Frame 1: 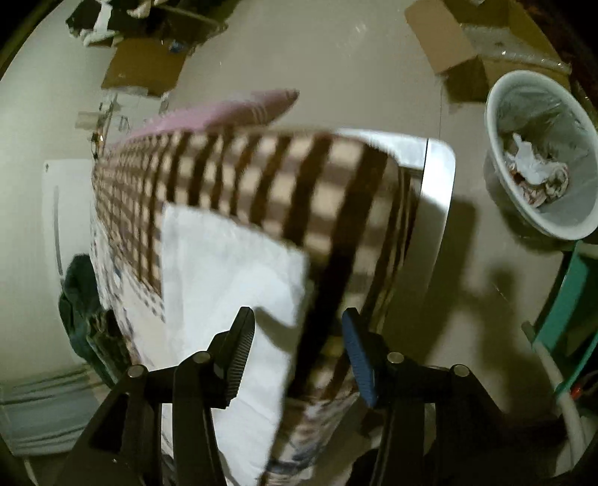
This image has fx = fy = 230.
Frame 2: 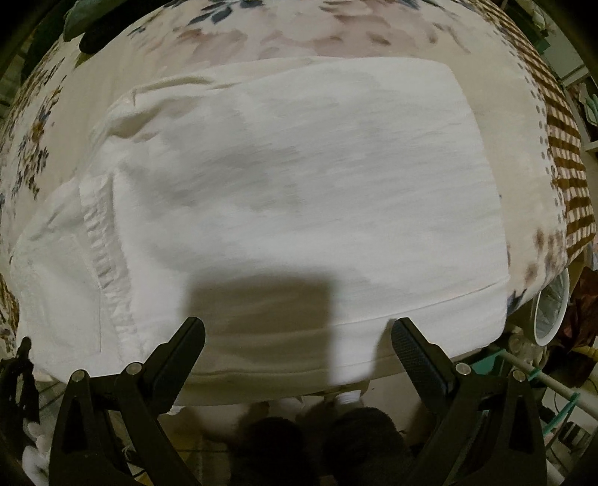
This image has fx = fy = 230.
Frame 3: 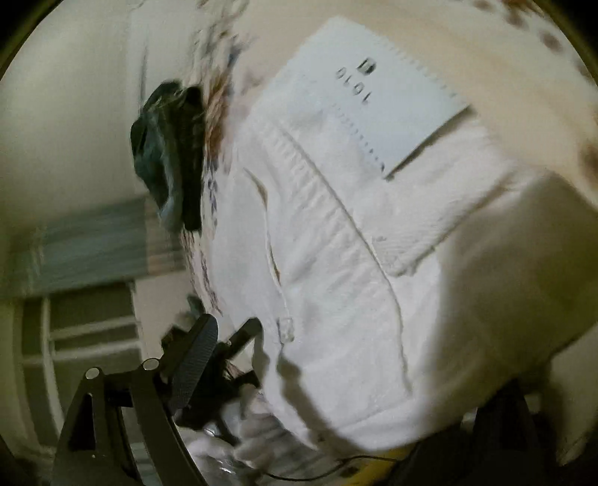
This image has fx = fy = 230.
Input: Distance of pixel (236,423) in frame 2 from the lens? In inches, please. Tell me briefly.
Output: The depth at pixel (236,423) in frame 2 is 27.9 inches.
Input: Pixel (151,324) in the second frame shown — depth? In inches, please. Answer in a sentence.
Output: The distance from the camera to pixel (151,324) in the second frame shown is 6.1 inches.
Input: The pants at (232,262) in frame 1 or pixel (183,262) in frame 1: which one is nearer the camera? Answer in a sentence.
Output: In the comparison between the pants at (232,262) in frame 1 and pixel (183,262) in frame 1, the closer to the camera is the pants at (232,262) in frame 1.
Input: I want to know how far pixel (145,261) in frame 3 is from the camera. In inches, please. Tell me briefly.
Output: Pixel (145,261) in frame 3 is at a depth of 66.2 inches.
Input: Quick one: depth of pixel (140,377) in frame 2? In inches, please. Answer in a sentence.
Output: The distance from the camera to pixel (140,377) in frame 2 comes out to 2.5 inches.
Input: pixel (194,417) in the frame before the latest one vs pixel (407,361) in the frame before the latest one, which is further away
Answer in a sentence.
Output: Depth comparison of pixel (194,417) in the frame before the latest one and pixel (407,361) in the frame before the latest one: the farther is pixel (194,417) in the frame before the latest one.
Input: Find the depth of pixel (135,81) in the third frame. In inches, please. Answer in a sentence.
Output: The estimated depth of pixel (135,81) in the third frame from the camera is 41.6 inches.
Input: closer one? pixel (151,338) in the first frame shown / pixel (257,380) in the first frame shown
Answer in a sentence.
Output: Of pixel (257,380) in the first frame shown and pixel (151,338) in the first frame shown, the one nearer the lens is pixel (257,380) in the first frame shown.
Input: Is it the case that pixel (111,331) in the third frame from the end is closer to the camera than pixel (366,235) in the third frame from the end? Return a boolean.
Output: false
